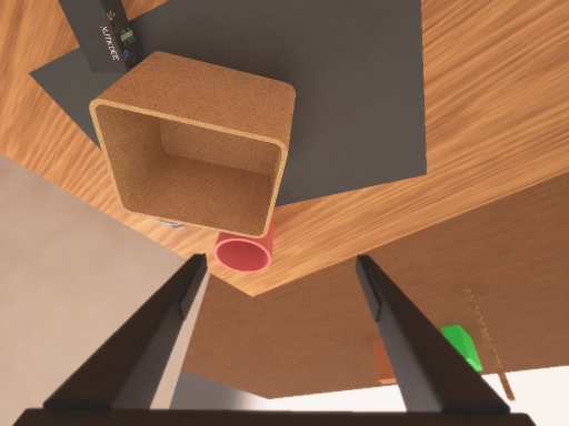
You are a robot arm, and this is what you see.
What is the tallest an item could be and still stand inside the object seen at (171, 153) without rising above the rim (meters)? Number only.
0.10
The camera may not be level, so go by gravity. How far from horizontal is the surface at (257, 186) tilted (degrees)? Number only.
90
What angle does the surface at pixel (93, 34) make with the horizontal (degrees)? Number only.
0
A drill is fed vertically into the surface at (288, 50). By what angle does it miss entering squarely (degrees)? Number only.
0
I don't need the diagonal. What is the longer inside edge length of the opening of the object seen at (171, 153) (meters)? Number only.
0.14
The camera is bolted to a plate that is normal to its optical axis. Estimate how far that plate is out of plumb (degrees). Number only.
44
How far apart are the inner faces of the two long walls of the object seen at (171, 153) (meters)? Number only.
0.12
